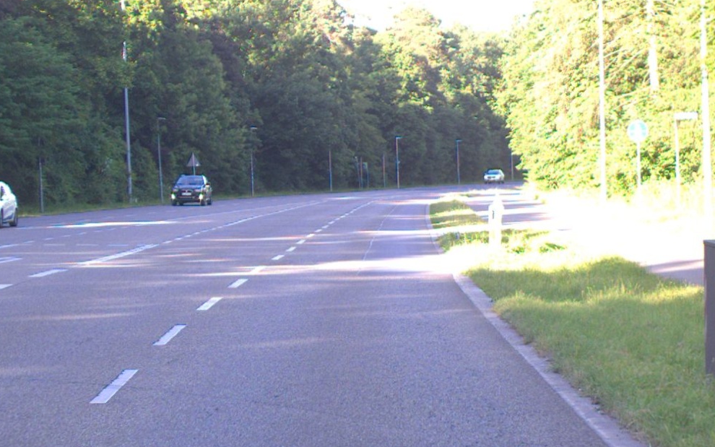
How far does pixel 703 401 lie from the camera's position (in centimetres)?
1577

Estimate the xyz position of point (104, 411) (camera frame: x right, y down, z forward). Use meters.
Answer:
(-1.68, 1.24, 16.39)

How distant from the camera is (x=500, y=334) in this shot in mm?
24960

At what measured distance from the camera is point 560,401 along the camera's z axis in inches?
687

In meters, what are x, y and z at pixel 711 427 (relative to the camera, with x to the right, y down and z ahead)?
(2.06, 1.18, 14.41)

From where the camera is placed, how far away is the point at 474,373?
1994 centimetres

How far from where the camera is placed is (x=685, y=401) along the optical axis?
51.9 ft

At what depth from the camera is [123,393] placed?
1759 cm

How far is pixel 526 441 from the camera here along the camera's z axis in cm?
1481

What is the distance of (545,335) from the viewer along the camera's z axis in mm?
23814

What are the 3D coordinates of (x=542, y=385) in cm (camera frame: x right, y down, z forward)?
(140, 122, 1880)

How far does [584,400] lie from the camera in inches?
690

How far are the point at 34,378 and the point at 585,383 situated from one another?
4.23m
